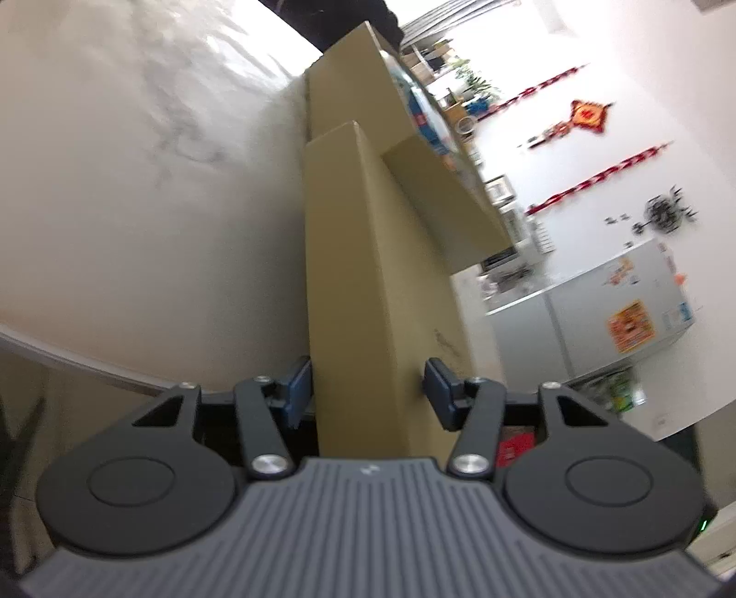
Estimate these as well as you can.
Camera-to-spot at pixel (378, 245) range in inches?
6.0
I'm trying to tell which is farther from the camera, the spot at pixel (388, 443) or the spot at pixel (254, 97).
spot at pixel (254, 97)
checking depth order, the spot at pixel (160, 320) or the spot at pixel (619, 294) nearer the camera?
spot at pixel (160, 320)
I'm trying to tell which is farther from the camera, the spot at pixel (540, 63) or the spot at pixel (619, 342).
spot at pixel (540, 63)
